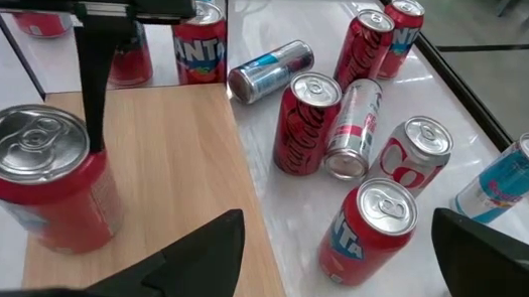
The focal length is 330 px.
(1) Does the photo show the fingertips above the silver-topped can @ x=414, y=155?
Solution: No.
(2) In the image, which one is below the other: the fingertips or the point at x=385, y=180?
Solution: The fingertips.
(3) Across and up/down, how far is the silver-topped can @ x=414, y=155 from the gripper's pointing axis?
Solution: Right: 92 mm, down: 47 mm.
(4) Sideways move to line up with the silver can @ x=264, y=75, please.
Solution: Left: 76 mm.
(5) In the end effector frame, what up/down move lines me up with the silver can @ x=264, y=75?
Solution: Up: 17 mm.
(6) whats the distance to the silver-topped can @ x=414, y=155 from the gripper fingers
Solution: Approx. 239 mm.
